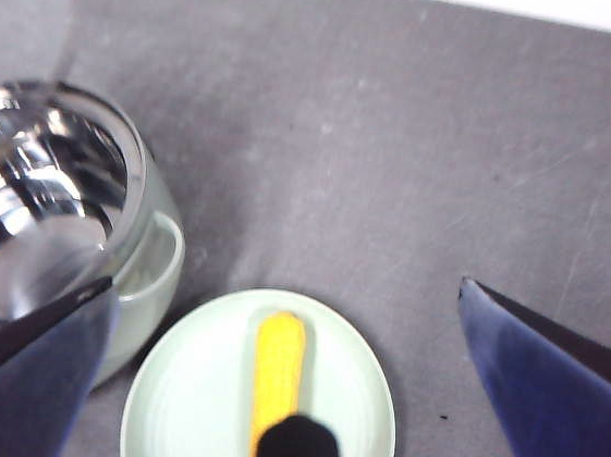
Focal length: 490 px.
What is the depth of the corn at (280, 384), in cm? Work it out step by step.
Actual size ≈ 3.5 cm
Edge pixels: (253, 382), (299, 386)
Apparent size = √((299 − 253)² + (386 − 382)²) = 46 px
Depth = focal length × actual size / apparent size = 490 × 3.5 / 46 = 37.3 cm
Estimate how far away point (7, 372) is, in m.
0.082
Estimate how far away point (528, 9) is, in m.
0.651
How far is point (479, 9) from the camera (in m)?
0.665
